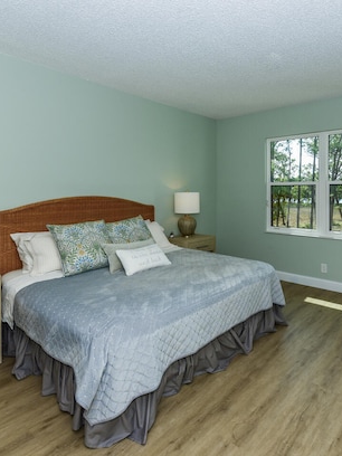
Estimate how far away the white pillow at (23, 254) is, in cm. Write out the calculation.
Edges: (27, 232), (23, 271)
Actual span ≈ 34.4 cm
Span in the image = √((27 - 23)² + (271 - 232)²) = 39 px
Focal length ≈ 320 px
Depth = focal length · actual span / span in the image = 320 · 34.4 / 39 = 282.3 cm
